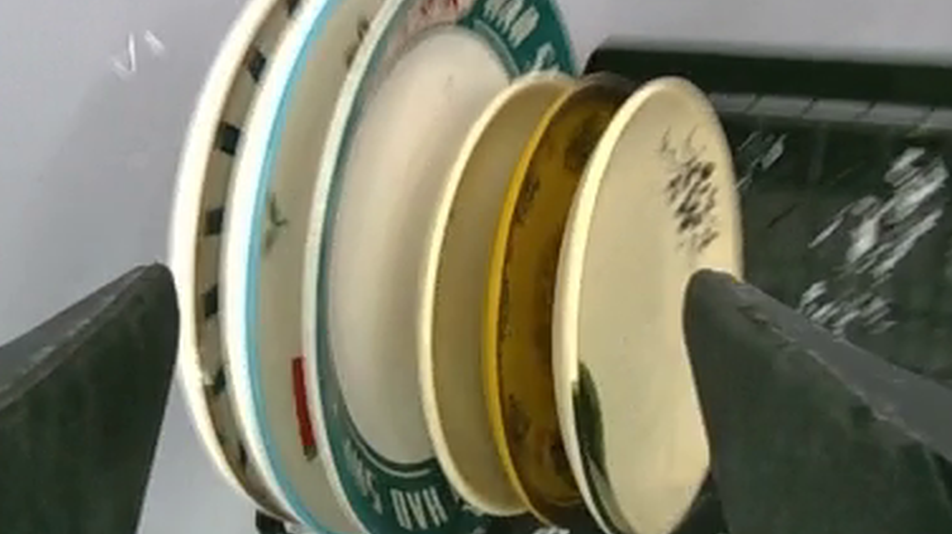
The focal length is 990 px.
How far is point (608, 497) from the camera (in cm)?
29.0
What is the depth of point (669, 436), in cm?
35.3
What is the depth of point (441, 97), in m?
0.33
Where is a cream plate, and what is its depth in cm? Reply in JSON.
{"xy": [659, 201], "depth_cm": 36.1}
